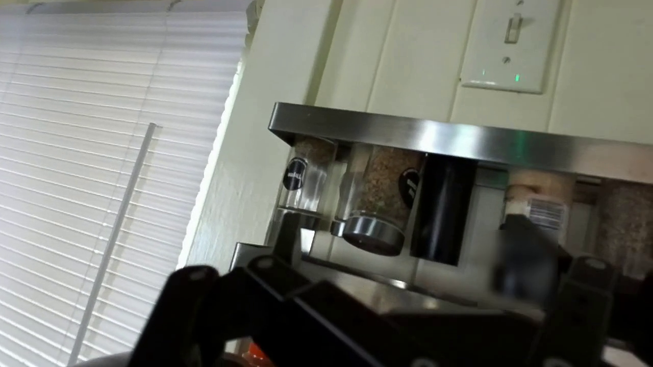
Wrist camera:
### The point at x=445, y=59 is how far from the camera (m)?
Around 0.377m

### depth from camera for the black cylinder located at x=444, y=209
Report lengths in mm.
Around 288mm

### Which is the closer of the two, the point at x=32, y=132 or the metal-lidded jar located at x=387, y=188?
The metal-lidded jar located at x=387, y=188

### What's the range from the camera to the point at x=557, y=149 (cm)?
Around 24.7cm

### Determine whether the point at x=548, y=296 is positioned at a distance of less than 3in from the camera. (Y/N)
N

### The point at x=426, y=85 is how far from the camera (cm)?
Around 37.7cm

